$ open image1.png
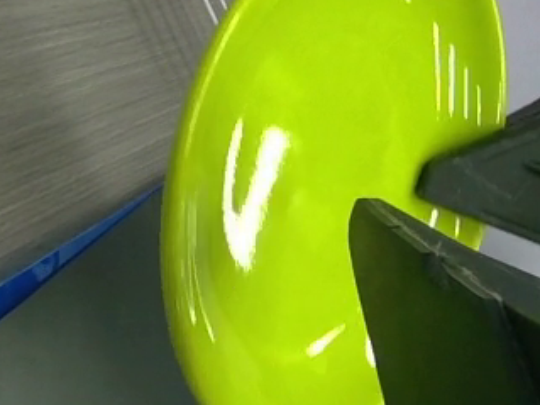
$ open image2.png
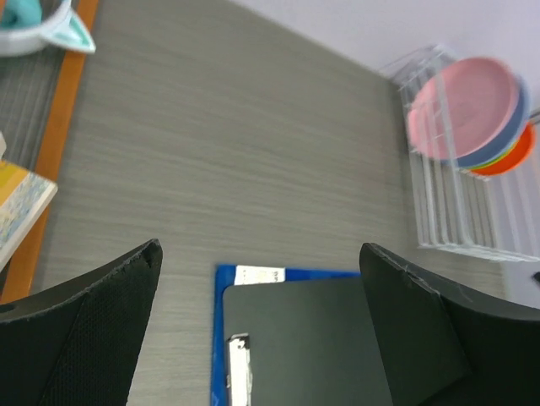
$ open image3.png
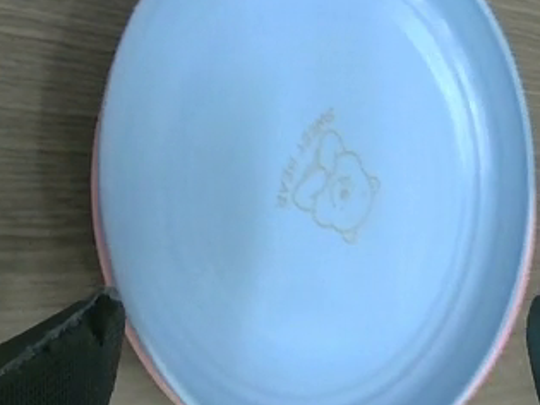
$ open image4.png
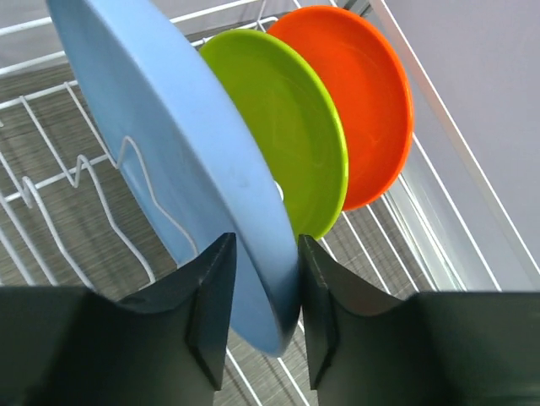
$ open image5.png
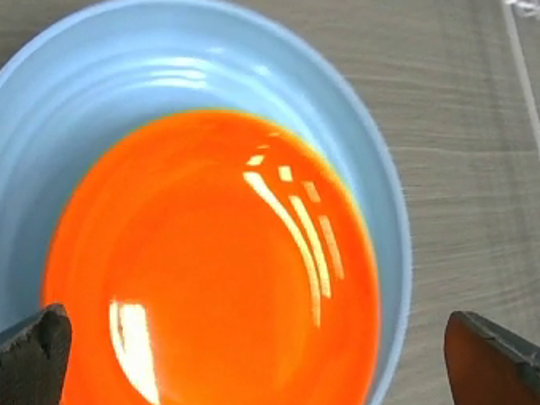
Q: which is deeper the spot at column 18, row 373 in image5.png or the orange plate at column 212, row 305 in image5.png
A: The orange plate at column 212, row 305 in image5.png is deeper.
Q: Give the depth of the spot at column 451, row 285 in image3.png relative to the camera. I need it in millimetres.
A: I'd estimate 288 millimeters.
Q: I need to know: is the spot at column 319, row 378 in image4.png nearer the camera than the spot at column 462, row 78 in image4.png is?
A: Yes.
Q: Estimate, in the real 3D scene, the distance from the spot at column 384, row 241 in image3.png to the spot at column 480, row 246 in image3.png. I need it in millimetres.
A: About 54 millimeters.
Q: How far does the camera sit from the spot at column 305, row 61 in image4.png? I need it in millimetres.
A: The depth is 174 millimeters.
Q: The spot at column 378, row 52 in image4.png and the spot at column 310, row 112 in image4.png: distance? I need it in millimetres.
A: It's about 59 millimeters.
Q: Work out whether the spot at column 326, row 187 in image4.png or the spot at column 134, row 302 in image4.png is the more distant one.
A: Looks like the spot at column 326, row 187 in image4.png.
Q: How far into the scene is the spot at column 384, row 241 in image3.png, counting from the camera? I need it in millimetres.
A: Depth: 269 millimeters.
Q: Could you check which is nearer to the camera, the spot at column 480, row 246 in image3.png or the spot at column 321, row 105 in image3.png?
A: It's the spot at column 321, row 105 in image3.png.
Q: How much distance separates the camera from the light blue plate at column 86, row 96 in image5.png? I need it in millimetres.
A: About 234 millimeters.
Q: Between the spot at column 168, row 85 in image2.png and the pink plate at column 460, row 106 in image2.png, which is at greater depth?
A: The pink plate at column 460, row 106 in image2.png.
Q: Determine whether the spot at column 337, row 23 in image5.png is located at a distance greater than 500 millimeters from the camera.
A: No.
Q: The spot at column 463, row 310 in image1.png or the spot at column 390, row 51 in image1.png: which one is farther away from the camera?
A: The spot at column 390, row 51 in image1.png is farther.
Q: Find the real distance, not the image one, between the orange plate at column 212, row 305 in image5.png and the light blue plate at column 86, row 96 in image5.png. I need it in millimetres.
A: Around 95 millimeters.
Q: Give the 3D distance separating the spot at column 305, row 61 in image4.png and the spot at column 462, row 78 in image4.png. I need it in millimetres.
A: Straight line: 257 millimeters.
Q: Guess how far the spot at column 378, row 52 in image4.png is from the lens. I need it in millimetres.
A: 203 millimeters.
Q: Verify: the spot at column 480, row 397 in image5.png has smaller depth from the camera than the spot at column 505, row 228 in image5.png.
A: Yes.
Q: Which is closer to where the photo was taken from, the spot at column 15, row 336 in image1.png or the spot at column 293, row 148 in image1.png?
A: The closer one is the spot at column 293, row 148 in image1.png.
